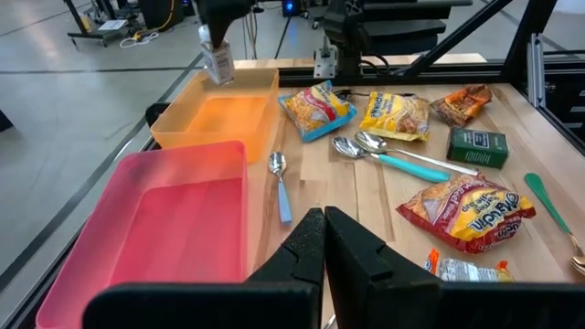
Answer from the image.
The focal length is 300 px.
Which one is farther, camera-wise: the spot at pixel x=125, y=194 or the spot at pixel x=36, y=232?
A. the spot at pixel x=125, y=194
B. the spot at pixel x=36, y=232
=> B.
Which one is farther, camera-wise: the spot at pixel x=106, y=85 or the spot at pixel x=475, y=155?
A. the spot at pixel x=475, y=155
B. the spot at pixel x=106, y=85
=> B.
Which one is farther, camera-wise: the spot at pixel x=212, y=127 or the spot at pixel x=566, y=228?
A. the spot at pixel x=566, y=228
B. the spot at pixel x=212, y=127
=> B.
